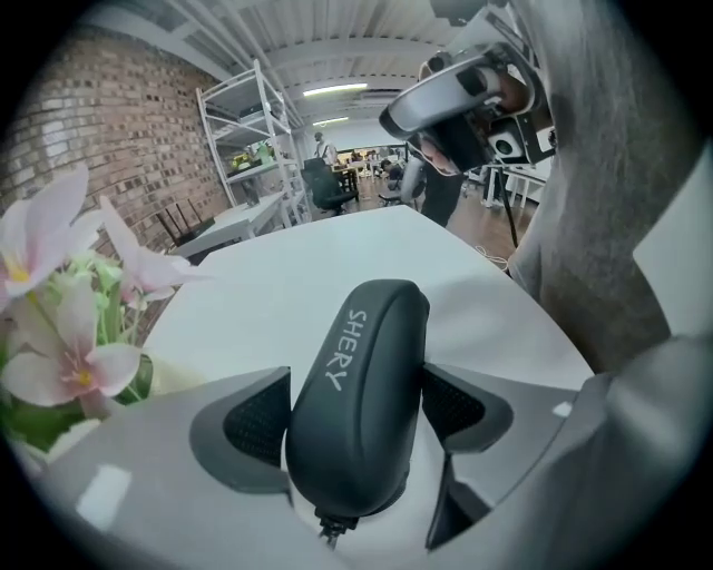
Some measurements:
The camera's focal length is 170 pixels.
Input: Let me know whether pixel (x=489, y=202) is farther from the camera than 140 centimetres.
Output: Yep.
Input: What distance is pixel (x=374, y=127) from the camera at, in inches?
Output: Approximately 154.3 inches.
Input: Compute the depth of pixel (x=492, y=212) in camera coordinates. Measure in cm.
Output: Approximately 256.4 centimetres.
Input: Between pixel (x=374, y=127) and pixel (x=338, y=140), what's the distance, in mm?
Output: Approximately 1177 millimetres.
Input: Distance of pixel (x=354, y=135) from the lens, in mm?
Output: Approximately 4032 millimetres.
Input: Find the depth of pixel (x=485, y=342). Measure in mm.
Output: Approximately 133 millimetres.
